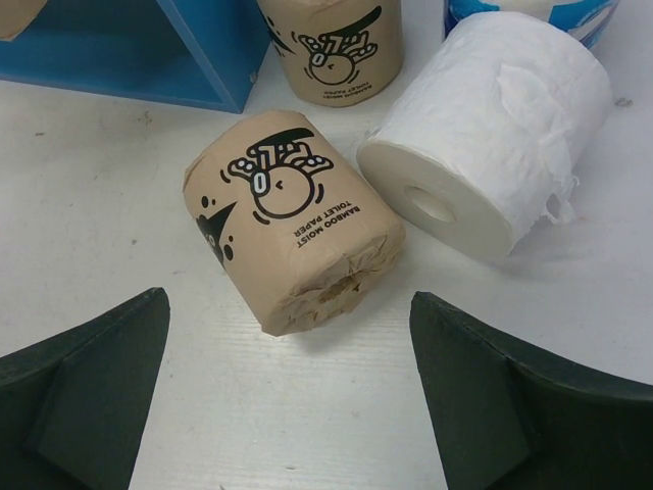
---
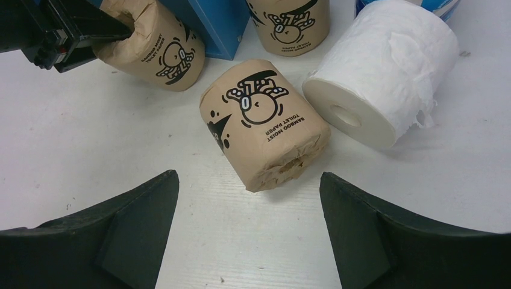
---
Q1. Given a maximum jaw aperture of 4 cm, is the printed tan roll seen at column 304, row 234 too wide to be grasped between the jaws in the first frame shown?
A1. Yes.

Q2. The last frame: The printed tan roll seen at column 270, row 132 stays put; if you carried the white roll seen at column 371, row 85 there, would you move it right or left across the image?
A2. left

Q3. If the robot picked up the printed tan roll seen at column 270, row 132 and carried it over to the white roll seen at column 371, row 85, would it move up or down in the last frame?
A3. up

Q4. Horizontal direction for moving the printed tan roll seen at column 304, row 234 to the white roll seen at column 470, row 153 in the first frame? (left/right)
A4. right

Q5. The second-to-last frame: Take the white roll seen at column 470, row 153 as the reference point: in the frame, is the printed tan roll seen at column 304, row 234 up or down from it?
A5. down

